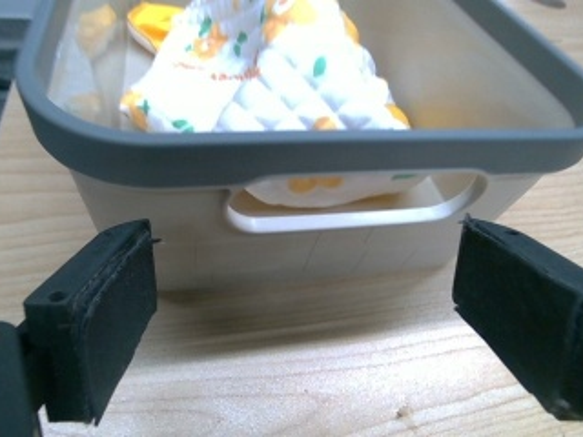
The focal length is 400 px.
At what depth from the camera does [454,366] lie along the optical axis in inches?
6.64

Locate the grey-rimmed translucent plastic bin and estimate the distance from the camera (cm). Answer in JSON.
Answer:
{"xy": [316, 144], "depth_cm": 10.3}

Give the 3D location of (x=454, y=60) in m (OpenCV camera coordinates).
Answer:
(0.086, -0.083, 0.214)

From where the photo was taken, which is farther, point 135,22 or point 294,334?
point 135,22

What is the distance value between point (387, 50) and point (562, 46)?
0.816 ft

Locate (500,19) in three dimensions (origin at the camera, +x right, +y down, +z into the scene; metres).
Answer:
(0.096, -0.092, 0.188)

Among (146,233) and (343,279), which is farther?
(343,279)

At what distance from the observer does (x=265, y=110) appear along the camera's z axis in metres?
0.145

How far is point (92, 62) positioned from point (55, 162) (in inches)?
2.34

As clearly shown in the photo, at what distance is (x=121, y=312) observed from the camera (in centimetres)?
7.6

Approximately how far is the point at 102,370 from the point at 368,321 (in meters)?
0.127

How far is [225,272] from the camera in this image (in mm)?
156

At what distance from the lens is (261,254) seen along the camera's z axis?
0.482 ft

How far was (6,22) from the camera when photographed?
1180 mm

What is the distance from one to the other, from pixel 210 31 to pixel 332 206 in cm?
13.5

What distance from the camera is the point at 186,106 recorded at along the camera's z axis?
0.186 metres

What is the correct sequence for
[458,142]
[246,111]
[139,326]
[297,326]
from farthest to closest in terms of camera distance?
[297,326], [246,111], [458,142], [139,326]

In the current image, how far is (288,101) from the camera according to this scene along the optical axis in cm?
14.6
